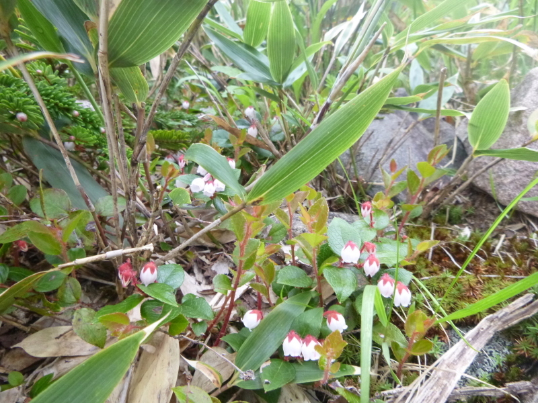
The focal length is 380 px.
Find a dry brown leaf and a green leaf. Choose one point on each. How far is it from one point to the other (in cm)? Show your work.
Dry brown leaf: pixel (56, 343), depth ≈ 24.9 cm
Green leaf: pixel (323, 144), depth ≈ 18.6 cm
Offset in the image plane ≈ 20.6 cm
Depth offset = 24.9 - 18.6 = 6.3 cm
Straight-line distance = √(offset in the image plane² + depth offset²) = √(20.6² + 6.3²) = 21.5 cm
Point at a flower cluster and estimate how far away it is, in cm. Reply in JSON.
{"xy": [132, 276], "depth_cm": 22.8}
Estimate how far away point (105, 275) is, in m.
0.294
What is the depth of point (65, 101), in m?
0.264
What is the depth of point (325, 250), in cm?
26.6
